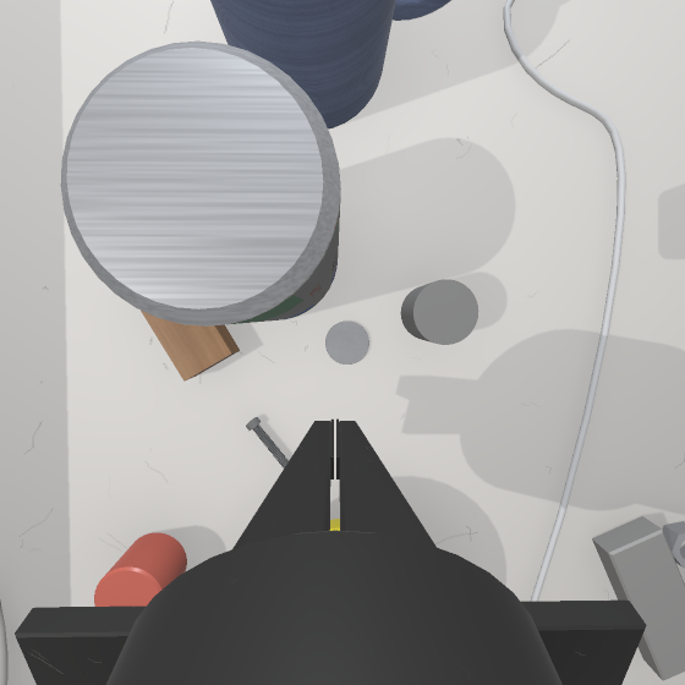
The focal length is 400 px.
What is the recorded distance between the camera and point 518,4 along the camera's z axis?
0.678 ft

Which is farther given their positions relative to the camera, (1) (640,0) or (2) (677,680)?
(2) (677,680)

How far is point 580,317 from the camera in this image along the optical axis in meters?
0.218

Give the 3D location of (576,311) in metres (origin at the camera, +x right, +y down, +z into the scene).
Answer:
(0.127, -0.017, 0.218)

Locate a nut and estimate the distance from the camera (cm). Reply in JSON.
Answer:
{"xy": [675, 540], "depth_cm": 21.7}

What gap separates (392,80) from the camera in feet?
0.683

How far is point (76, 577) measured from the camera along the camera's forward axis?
223 mm

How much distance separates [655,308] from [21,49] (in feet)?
1.173

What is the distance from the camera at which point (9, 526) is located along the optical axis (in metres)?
0.220

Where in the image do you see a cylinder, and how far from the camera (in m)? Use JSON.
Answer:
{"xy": [440, 312], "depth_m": 0.182}

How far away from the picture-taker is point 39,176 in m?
0.208

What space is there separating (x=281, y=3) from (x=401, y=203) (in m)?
0.107

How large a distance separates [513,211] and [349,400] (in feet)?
0.439

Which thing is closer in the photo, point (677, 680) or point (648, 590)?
point (648, 590)

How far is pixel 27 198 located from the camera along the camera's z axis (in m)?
0.209

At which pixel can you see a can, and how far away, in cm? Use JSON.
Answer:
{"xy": [204, 187], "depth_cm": 9.2}

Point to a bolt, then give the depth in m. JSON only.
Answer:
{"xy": [267, 440], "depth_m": 0.214}

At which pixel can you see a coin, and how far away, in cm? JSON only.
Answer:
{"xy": [346, 343], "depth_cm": 21.5}

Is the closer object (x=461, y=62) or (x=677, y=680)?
(x=461, y=62)

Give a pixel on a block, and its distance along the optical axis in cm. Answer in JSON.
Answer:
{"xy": [648, 588], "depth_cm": 21.2}

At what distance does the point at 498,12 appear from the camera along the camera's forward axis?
0.678 ft

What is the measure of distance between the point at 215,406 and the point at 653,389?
240 millimetres

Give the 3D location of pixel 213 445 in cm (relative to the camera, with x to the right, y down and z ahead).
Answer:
(-7.0, 5.6, 21.9)
